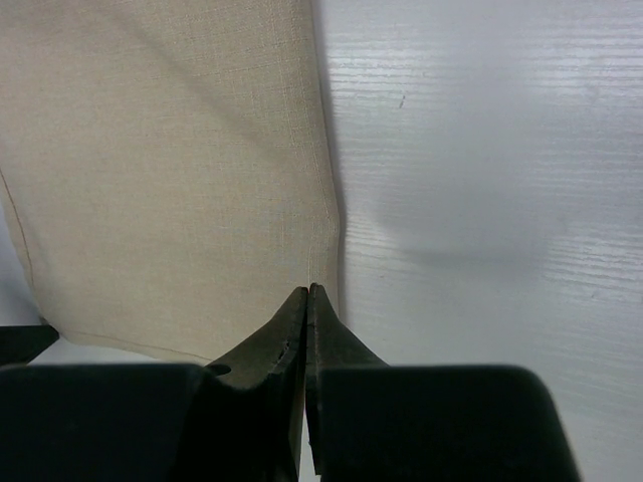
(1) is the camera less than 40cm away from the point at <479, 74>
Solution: Yep
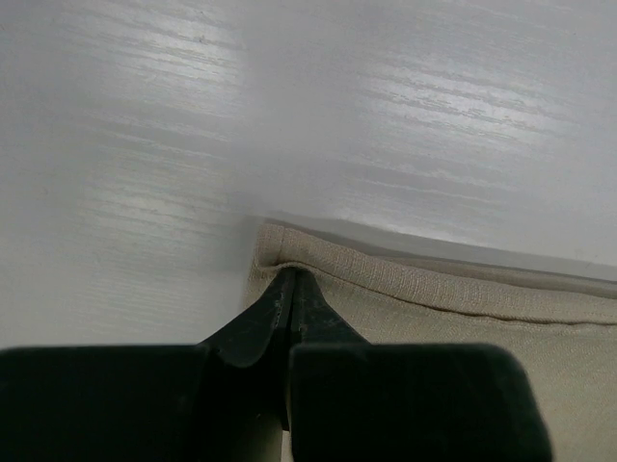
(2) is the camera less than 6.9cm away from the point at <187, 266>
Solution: Nope
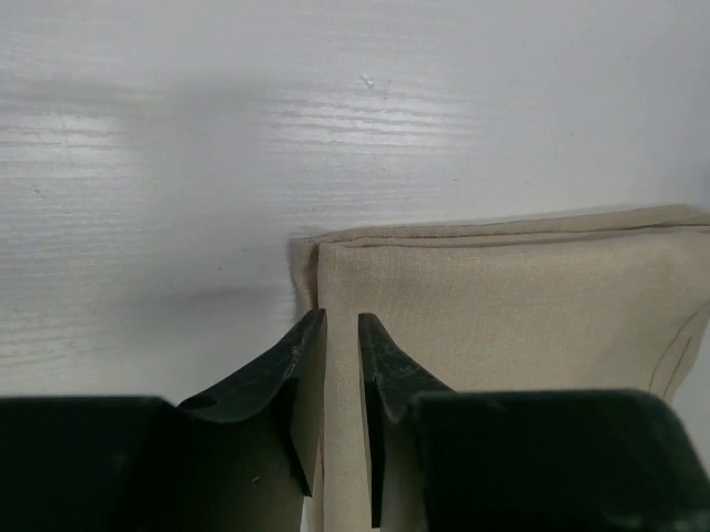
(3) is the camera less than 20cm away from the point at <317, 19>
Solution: Yep
